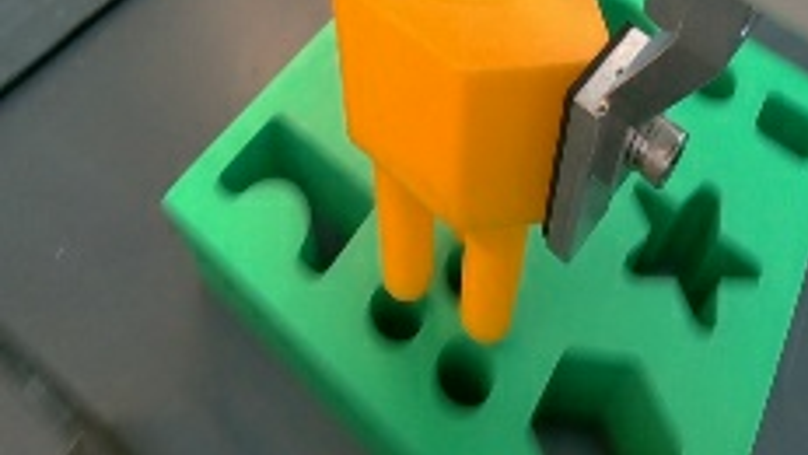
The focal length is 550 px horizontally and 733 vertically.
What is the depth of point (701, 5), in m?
0.088
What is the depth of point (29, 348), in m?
0.253
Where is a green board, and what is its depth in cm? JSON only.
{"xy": [659, 351], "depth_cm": 20.7}
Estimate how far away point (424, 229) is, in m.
0.180
